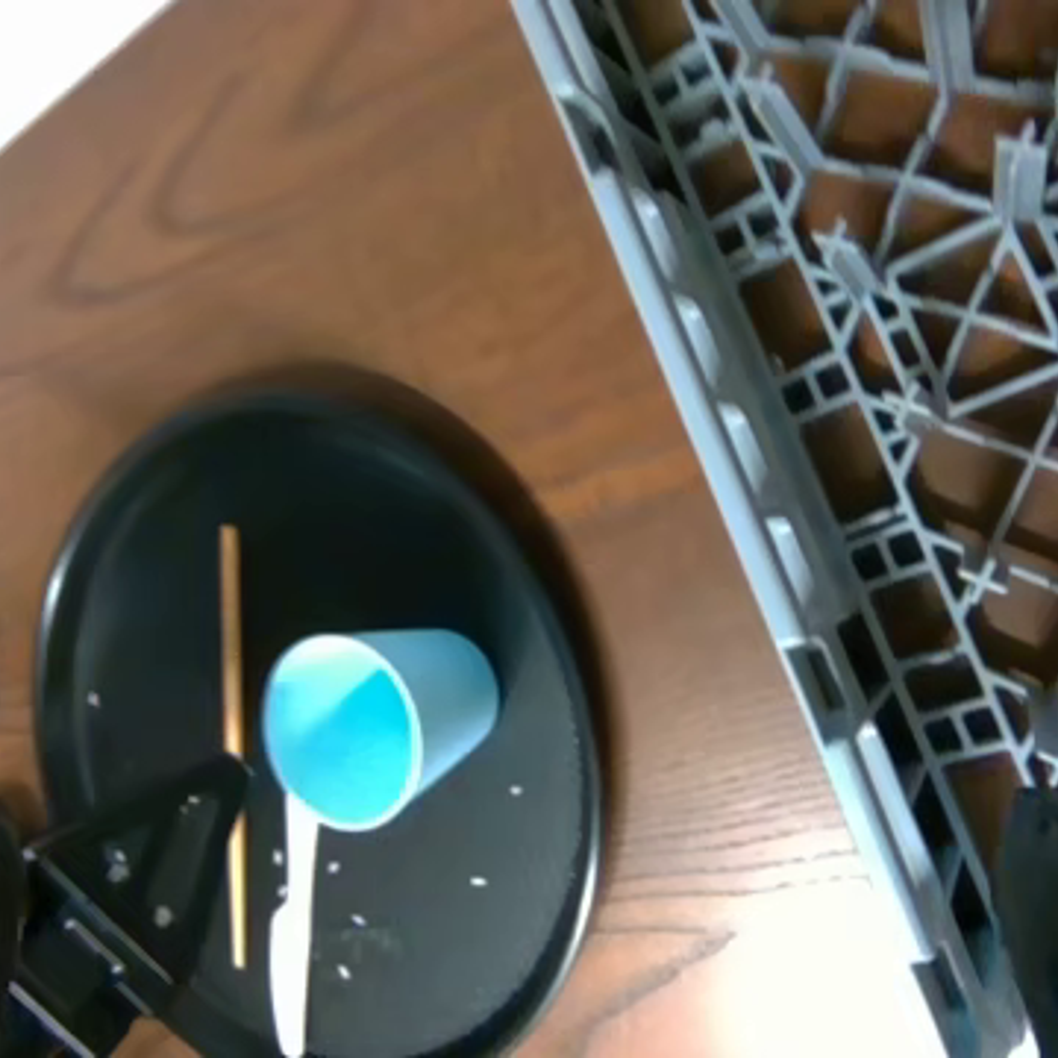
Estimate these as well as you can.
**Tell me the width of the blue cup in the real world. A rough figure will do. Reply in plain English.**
In reality, the blue cup is 95 millimeters wide.

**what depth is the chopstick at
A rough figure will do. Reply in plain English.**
The depth of the chopstick is 508 millimeters.

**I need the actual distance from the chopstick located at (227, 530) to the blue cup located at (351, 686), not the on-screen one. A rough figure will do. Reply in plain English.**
The chopstick located at (227, 530) and the blue cup located at (351, 686) sit about 149 millimeters from each other.

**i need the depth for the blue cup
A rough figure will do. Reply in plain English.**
From the lens, the blue cup is about 403 millimeters away.

